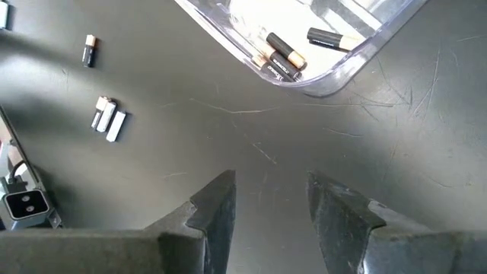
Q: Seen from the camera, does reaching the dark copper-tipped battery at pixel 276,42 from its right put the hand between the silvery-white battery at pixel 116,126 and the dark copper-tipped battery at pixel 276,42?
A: no
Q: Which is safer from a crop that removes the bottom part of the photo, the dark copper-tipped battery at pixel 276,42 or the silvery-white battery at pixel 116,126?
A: the dark copper-tipped battery
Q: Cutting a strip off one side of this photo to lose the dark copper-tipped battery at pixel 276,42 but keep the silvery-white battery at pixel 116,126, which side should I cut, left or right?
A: right
